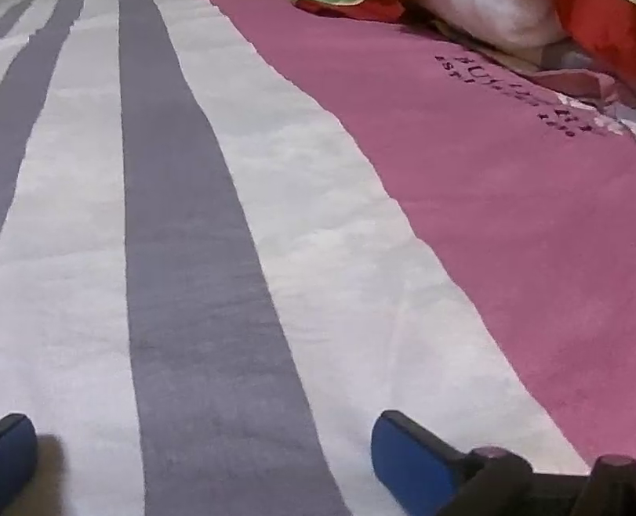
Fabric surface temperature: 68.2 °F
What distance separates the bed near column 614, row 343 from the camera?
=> 17.0 centimetres.
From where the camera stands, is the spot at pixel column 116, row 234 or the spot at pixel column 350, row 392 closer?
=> The spot at pixel column 350, row 392.
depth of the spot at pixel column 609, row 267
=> 20.5 centimetres.
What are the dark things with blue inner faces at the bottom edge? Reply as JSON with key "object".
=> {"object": "gripper fingers"}
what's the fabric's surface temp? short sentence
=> The fabric's surface temperature is 68.2 °F.
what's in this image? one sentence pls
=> A gripper's dark, blue-padded jaws are over a striped grey, white and pink fabric surface, with some red and pale fabric items bunched up at the top right.
